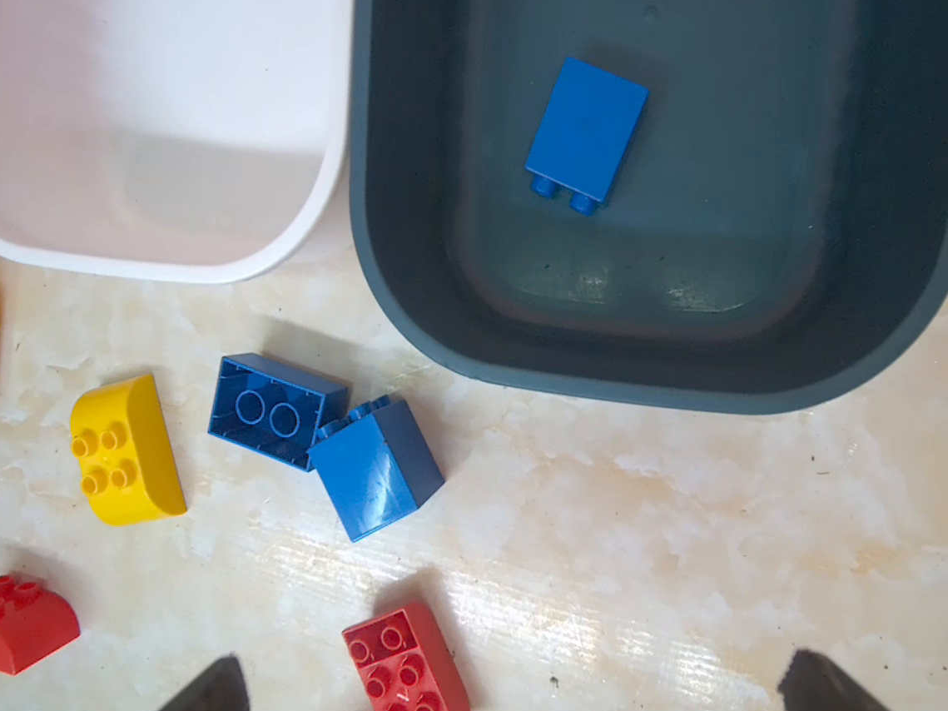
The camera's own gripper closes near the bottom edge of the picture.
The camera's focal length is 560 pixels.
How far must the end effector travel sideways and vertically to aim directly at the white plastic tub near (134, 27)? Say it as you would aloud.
Sixteen centimetres to the left, ten centimetres up
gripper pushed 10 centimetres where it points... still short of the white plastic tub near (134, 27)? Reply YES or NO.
YES
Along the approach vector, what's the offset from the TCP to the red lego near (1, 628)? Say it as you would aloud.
Twelve centimetres
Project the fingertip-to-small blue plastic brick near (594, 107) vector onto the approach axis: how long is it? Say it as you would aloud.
Fifteen centimetres
